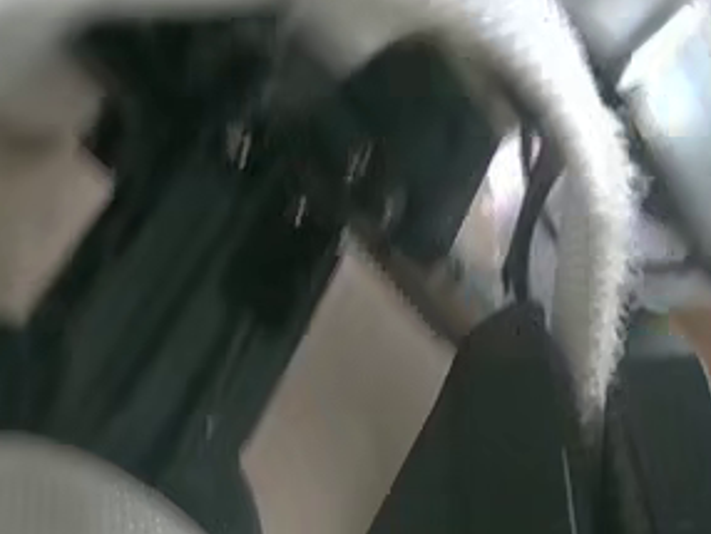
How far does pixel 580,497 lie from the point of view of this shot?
0.064 meters.
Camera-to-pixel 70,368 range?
0.133 meters.
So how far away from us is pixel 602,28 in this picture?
0.099 meters.
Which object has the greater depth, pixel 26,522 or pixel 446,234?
Pixel 446,234.
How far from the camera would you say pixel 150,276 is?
0.137 meters.
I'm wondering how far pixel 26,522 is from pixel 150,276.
0.039 meters.
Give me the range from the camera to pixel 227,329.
0.142 meters.
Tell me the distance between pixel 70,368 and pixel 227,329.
0.021 meters.
